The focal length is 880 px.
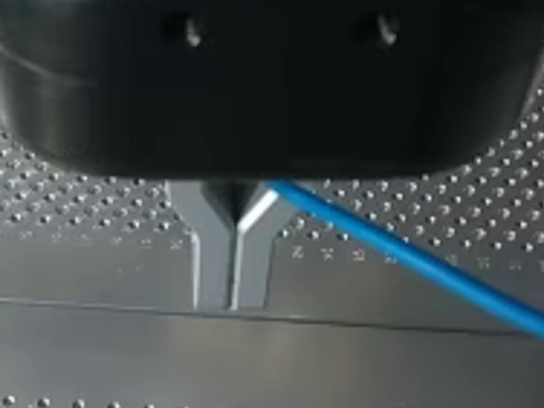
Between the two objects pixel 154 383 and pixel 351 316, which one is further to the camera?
pixel 351 316

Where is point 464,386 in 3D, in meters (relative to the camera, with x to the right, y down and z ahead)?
(0.111, 0.106, 0.525)

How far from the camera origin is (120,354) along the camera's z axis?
0.51 meters

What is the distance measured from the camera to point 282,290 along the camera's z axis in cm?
55.8

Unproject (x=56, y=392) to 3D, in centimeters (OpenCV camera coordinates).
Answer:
(-12.3, 10.8, 48.8)

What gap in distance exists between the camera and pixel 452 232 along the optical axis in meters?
0.61

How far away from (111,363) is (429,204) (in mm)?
251

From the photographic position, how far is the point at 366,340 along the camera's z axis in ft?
1.77

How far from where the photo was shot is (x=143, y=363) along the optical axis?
0.51 metres

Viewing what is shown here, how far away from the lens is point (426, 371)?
0.53 metres

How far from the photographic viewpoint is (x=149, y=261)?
0.56 m

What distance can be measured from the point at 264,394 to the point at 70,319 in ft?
0.41

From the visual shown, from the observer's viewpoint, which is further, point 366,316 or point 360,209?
point 360,209

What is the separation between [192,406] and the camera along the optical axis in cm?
49.2

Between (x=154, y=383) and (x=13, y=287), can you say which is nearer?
(x=154, y=383)

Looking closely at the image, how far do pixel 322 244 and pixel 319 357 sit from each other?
0.09m

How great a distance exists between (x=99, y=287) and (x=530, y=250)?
0.28 m

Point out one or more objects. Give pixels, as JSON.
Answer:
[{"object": "blue cable", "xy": [525, 311]}]
